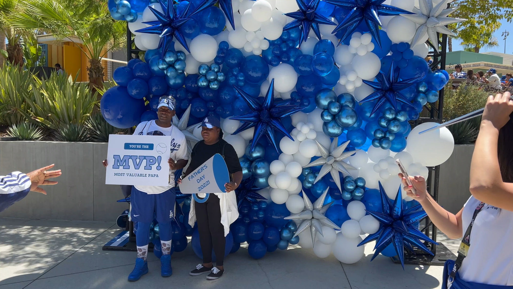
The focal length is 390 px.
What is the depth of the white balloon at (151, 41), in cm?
447.3
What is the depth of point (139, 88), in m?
4.426
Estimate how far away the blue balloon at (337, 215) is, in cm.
441.8
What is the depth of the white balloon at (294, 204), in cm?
437.5
